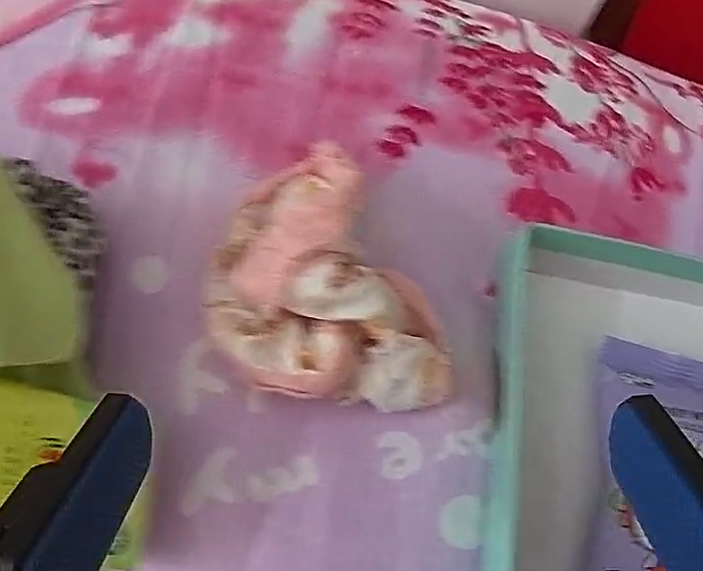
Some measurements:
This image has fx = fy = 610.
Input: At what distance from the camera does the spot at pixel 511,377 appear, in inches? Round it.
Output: 7 in, roughly.
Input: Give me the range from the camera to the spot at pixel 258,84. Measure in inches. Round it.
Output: I'd estimate 10 in.
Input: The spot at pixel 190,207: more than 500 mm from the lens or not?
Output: No
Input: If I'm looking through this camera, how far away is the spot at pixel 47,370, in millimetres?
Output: Its depth is about 151 mm.
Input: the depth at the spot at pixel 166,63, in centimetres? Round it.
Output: Somewhere near 24 cm.
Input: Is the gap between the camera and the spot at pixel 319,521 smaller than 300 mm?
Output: Yes
